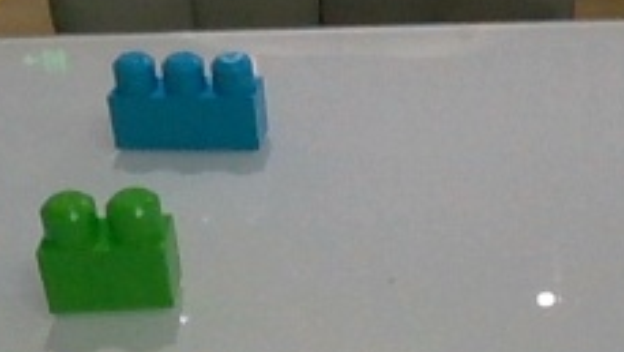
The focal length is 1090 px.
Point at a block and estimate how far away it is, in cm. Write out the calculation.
Location: (183, 107)
Endpoints: (110, 100), (262, 100)
Size in the image = 262 - 110 = 152 px
Physical size ~ 9.7 cm
Depth = focal length * physical size / size in the image = 1090 * 9.7 / 152 = 69.6 cm
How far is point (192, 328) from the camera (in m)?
0.542
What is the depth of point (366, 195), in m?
0.656
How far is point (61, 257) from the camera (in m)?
0.534
